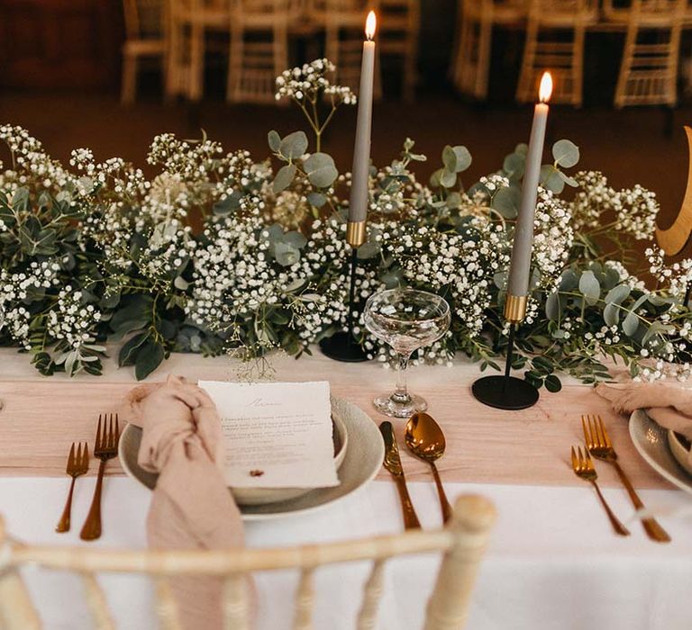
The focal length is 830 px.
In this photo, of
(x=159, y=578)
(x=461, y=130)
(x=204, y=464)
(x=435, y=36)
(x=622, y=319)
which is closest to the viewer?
(x=159, y=578)

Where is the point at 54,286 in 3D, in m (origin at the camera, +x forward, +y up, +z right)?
(1.51, 0.05, -0.53)

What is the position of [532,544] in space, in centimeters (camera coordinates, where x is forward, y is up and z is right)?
(101, -28, 23)

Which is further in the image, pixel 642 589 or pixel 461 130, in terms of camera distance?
pixel 461 130

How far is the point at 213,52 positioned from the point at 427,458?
213 inches

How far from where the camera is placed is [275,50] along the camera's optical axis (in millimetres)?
5391

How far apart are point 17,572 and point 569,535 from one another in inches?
25.9

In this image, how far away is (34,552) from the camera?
63 centimetres

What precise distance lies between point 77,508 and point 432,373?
0.63 m

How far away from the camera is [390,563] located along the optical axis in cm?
96

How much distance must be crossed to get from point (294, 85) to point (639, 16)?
4.49 m

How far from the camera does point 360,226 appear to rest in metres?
1.43

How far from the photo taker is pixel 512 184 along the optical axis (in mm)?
1575

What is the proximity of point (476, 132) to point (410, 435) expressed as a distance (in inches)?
175

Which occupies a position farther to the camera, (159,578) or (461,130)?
(461,130)

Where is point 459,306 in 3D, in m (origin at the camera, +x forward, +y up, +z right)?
(1.49, 0.02, 0.20)

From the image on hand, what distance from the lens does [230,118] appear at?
5.50 metres

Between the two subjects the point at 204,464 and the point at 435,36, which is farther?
the point at 435,36

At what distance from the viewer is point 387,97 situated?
6047 millimetres

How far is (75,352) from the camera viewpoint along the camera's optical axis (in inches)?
54.2

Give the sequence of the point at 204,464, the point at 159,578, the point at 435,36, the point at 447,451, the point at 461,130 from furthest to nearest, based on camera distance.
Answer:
the point at 435,36 > the point at 461,130 > the point at 447,451 > the point at 204,464 > the point at 159,578

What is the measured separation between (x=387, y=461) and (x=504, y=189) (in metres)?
0.60

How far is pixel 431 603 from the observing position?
73cm
